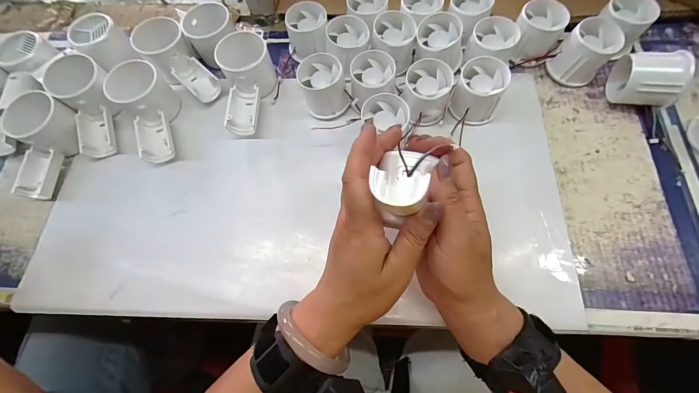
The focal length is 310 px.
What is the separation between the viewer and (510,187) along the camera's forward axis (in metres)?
0.334

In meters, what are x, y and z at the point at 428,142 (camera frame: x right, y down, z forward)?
(0.060, -0.040, 0.231)

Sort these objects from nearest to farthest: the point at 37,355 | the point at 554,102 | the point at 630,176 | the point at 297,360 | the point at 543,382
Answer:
the point at 543,382 < the point at 297,360 < the point at 630,176 < the point at 554,102 < the point at 37,355

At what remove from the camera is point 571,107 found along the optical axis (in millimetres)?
360

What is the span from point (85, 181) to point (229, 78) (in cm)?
20.9

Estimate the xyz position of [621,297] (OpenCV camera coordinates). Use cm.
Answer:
(25.5, 9.5, 28.9)

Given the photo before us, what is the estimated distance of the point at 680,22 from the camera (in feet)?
1.314

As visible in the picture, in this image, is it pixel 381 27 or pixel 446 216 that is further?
pixel 381 27

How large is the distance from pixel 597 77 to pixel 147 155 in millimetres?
542

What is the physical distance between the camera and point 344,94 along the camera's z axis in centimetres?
36.1

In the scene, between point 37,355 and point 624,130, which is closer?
point 624,130

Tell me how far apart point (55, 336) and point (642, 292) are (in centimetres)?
79.7

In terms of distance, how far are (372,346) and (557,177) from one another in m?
0.350

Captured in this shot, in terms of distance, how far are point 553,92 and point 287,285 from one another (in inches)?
14.98

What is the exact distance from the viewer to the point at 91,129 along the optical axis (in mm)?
373

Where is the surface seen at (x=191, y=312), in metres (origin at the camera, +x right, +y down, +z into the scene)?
(-0.159, 0.118, 0.311)

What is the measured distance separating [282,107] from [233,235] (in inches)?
6.59

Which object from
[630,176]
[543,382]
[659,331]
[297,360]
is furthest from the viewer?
[630,176]

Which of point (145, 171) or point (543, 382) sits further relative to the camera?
point (145, 171)

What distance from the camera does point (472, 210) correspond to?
230 mm

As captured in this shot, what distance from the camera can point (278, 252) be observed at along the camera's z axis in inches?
12.67

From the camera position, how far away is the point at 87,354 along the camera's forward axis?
1.579 feet

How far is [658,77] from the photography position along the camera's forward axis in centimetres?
31.3
